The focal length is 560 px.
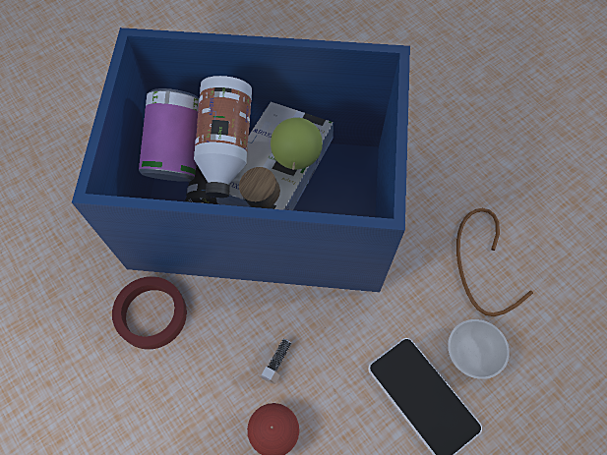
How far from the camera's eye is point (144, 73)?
0.808m

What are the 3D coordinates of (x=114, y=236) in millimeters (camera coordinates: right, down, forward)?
(-245, 11, 722)

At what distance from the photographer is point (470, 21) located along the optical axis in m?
1.041

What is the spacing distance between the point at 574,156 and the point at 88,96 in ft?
2.676

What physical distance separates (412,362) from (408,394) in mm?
45

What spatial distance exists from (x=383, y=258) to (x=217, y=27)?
0.581 m

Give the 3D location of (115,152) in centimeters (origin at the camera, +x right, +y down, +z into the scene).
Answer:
(-24.4, -9.7, 73.0)

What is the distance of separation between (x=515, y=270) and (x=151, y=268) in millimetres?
540

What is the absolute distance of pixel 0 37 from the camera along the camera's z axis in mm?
1028

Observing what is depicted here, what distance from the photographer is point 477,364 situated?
778mm

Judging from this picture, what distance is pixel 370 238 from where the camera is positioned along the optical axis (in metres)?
0.654

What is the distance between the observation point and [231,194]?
28.67 inches

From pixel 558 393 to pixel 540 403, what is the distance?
29mm

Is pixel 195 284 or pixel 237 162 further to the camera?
pixel 195 284

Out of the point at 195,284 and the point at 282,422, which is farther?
the point at 195,284

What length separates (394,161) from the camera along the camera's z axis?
67.2 centimetres

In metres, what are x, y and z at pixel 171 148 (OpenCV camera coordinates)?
(-0.169, -0.101, 0.722)

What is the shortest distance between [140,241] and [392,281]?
365mm

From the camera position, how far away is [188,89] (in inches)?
32.84

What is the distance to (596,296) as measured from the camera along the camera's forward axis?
0.824 metres
